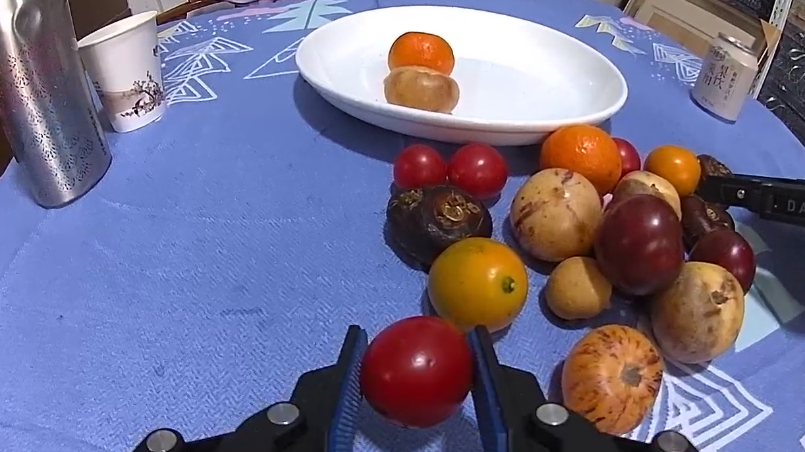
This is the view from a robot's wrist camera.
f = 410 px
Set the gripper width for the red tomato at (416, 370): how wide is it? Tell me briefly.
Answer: Side to side, the width of the red tomato at (416, 370) is about 1.2 inches.
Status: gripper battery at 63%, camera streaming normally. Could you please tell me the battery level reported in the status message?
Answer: 63%
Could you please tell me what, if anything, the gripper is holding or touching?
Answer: A round red tomato
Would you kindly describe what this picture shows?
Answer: A black gripper works at a table with a blue patterned cloth, where assorted round fruits and vegetables lie near a white oval dish, with a paper cup, a metallic bottle and a can around the edges.
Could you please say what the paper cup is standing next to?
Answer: The paper cup is next to a silvery metallic bottle.
